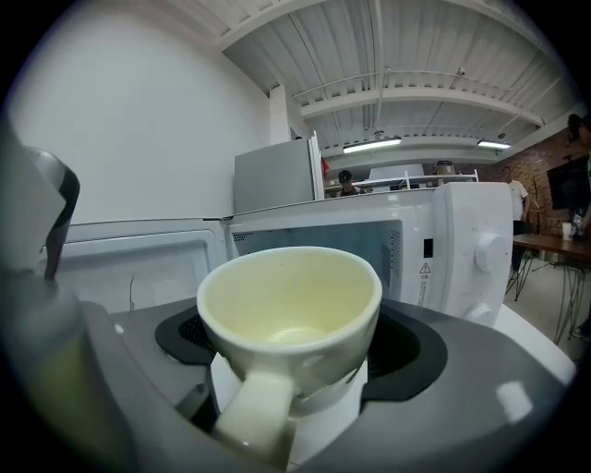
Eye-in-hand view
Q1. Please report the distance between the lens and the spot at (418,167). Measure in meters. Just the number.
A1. 2.819

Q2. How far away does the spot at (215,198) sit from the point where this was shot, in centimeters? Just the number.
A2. 79.1

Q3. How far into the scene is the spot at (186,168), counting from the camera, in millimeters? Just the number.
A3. 617

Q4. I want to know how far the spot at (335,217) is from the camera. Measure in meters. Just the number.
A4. 0.166

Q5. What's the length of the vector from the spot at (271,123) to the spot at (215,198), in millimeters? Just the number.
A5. 1243

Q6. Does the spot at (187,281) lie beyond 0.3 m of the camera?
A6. no

